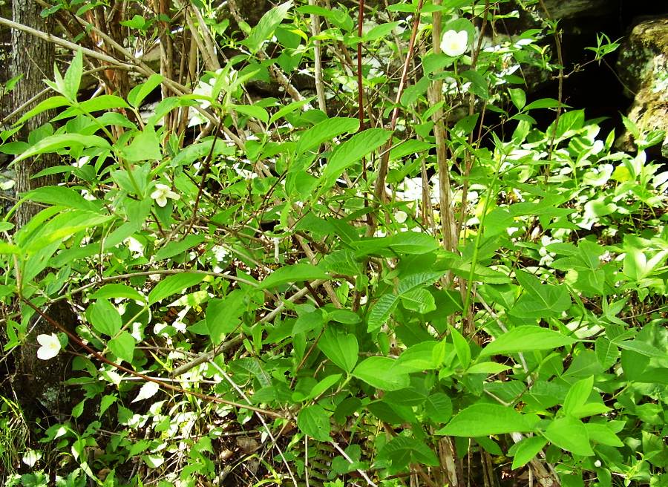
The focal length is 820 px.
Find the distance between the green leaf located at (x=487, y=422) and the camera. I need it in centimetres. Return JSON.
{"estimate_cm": 77.4}
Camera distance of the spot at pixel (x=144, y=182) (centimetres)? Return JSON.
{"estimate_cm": 84.5}
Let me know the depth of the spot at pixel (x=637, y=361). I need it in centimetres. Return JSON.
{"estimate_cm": 94.0}
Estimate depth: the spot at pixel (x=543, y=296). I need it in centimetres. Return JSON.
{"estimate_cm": 94.7}
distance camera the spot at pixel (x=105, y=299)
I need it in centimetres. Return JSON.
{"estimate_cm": 96.6}
